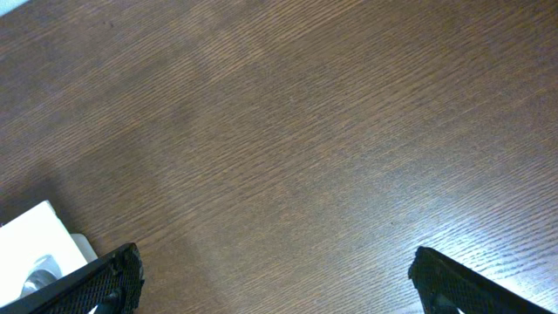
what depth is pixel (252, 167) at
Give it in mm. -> Around 247 mm.
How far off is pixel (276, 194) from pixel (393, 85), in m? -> 0.138 m
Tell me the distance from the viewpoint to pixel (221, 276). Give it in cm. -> Approximately 24.9 cm.
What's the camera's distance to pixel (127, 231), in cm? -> The camera is 25.1 cm from pixel (127, 231).
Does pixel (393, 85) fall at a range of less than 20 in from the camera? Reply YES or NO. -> YES
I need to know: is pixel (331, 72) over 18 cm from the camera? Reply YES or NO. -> YES
